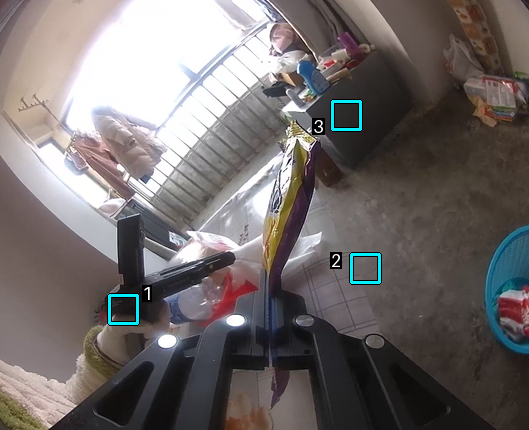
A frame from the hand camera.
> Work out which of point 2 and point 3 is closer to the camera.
point 2
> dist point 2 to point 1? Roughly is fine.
0.73 m
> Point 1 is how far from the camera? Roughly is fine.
0.20 m
